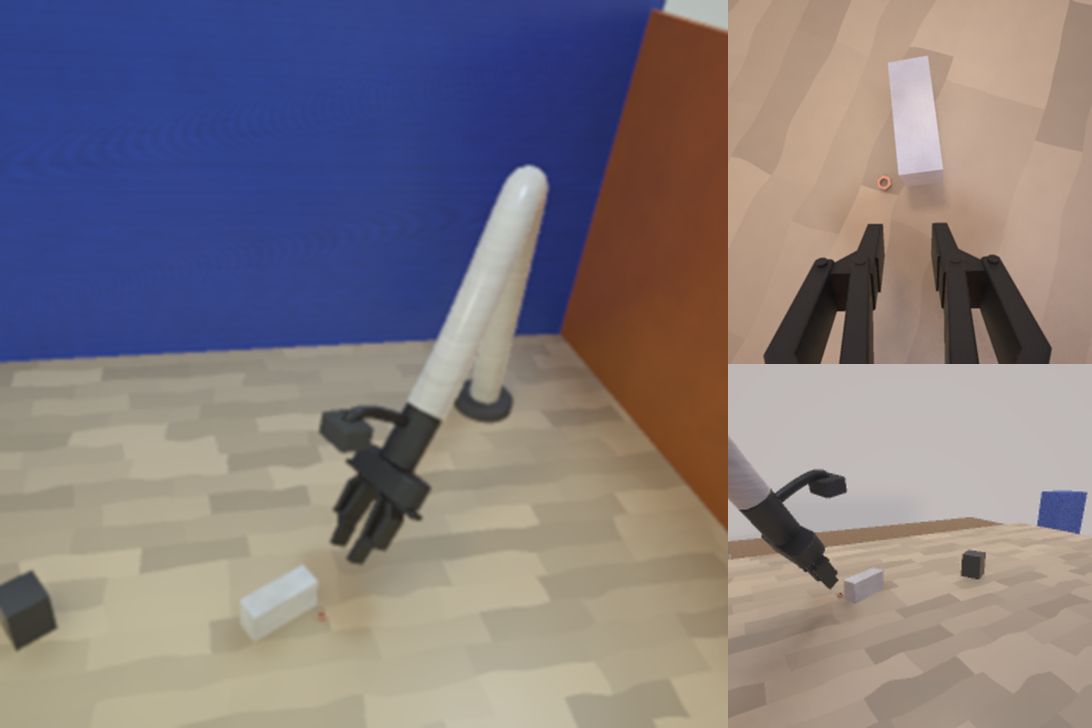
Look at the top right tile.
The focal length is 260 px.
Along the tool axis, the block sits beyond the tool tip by 0.052 metres.
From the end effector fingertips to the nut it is 0.071 metres.
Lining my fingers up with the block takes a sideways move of 0.006 metres right.
